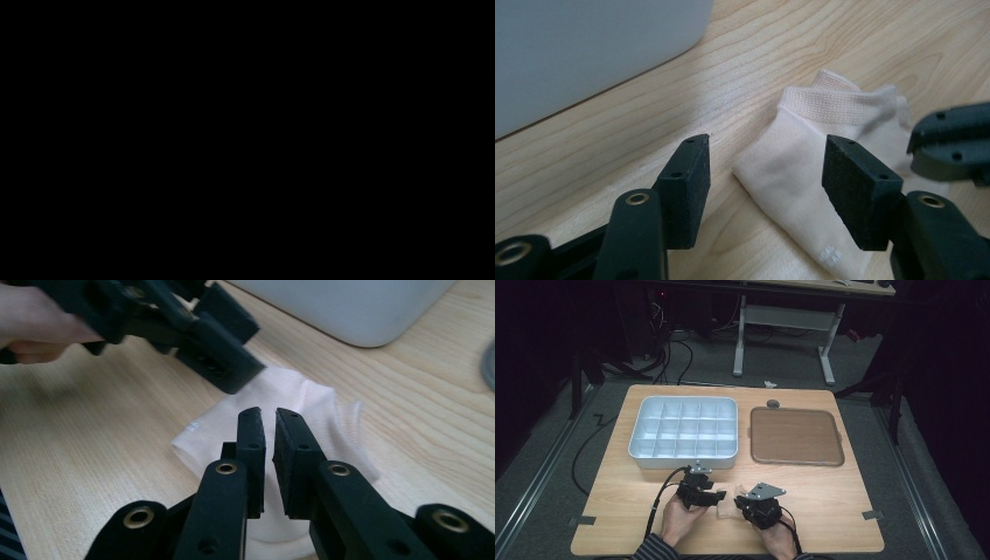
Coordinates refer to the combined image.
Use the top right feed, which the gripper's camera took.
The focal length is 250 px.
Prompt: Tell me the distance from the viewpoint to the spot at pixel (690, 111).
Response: Close to 138 mm.

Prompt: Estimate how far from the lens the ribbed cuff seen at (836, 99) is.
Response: That's 129 mm.

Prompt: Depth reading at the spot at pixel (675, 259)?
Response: 109 mm, roughly.

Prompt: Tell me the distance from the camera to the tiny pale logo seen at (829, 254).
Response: About 112 mm from the camera.

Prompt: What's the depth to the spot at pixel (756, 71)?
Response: About 160 mm from the camera.

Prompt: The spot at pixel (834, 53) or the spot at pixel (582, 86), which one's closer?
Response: The spot at pixel (582, 86), by the look of it.

